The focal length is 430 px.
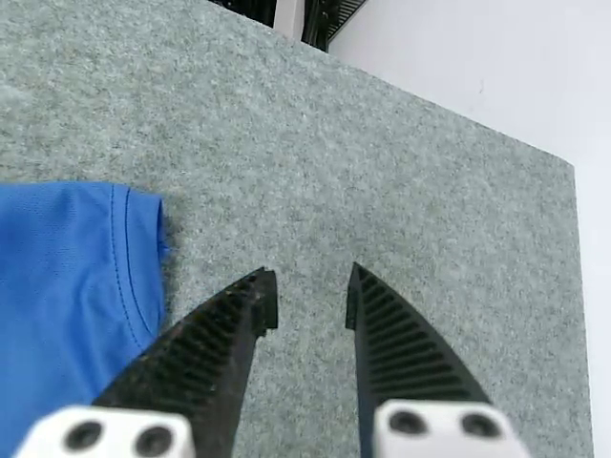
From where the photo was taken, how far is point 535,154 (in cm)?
41.4

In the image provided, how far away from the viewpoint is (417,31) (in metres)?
0.736

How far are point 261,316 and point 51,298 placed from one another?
15.2cm

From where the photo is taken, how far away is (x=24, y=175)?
23.0 centimetres

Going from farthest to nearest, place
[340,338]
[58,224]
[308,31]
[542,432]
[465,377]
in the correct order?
1. [308,31]
2. [542,432]
3. [340,338]
4. [58,224]
5. [465,377]

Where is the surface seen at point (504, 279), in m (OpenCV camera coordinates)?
(0.170, 0.046, 0.361)

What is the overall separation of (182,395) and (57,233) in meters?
0.181

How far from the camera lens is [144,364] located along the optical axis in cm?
9.3

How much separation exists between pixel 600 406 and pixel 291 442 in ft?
0.934

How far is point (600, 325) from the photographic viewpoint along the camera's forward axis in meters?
0.383

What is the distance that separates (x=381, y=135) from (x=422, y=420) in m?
0.284

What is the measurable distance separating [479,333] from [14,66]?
358mm

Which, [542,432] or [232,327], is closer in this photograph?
[232,327]

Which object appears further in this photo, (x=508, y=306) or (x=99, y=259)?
(x=508, y=306)

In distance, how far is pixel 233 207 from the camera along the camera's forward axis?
274mm

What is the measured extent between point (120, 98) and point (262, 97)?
91mm

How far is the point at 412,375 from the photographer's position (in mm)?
90

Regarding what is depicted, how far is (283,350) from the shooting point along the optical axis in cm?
26.6

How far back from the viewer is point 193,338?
0.334ft

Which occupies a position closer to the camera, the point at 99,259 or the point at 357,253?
the point at 99,259

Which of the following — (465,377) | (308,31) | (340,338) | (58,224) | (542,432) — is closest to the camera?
(465,377)

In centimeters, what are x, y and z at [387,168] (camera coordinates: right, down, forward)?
(6.7, -4.2, 33.4)

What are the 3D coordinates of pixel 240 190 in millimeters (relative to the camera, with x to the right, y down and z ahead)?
(-39, -21, 278)
